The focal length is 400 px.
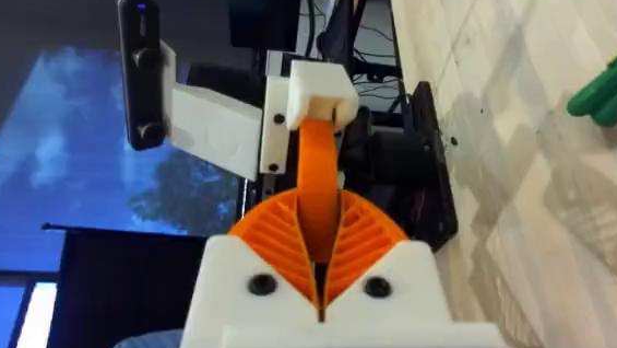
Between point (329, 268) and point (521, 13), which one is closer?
point (329, 268)

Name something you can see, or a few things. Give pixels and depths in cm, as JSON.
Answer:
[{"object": "white holder", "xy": [317, 90], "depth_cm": 22.0}]

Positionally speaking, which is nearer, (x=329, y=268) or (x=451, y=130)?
(x=329, y=268)

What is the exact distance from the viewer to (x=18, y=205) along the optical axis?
6.879 ft

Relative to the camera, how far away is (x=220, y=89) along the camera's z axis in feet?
1.151

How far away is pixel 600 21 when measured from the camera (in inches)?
9.48

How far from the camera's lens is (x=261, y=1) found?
181.8 centimetres

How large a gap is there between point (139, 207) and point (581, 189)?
2.265 meters

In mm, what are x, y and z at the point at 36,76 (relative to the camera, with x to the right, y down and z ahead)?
(-1629, -586, 2405)

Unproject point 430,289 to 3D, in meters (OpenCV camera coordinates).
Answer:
(0.039, 0.037, 0.128)

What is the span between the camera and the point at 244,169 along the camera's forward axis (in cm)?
32.2

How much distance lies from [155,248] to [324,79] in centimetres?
137.8

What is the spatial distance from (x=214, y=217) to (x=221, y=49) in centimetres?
113.0

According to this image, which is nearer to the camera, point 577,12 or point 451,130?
point 577,12

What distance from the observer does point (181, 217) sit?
223.3 cm

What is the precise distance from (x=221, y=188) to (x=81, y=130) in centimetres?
87.4

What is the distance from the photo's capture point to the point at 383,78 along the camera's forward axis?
104.2 centimetres

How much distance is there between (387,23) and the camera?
7.320ft
